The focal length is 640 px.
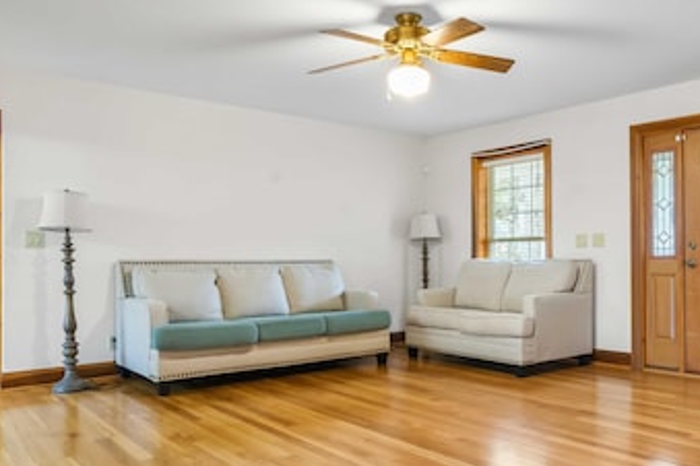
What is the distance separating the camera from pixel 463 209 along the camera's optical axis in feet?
21.7

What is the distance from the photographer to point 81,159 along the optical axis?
507cm

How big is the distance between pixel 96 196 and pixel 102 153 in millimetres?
340

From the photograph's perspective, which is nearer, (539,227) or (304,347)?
(304,347)

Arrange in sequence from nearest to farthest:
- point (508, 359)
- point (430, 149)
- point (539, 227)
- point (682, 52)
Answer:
1. point (682, 52)
2. point (508, 359)
3. point (539, 227)
4. point (430, 149)

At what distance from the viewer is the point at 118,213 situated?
5203 millimetres

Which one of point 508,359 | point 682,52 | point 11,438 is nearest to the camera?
point 11,438

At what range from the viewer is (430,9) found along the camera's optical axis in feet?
11.0

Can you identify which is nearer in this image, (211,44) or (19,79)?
(211,44)

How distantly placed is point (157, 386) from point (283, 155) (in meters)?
2.55

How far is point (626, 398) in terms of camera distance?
3907 mm

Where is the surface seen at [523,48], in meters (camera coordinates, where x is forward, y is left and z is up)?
(3.97, -1.10, 1.16)

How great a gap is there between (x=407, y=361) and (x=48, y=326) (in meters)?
2.83

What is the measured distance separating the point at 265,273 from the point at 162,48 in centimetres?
201

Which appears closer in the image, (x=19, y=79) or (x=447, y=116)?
(x=19, y=79)

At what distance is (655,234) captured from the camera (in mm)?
4902

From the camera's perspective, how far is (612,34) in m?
3.68

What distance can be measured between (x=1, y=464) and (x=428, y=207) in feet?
16.3

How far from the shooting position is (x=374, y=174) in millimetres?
6697

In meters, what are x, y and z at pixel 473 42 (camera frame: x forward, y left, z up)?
(3.88, -0.77, 1.16)

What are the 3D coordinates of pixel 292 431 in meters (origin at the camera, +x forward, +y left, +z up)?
(3.34, 0.29, -1.05)

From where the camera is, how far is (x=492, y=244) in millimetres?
6452

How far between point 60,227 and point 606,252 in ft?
13.7
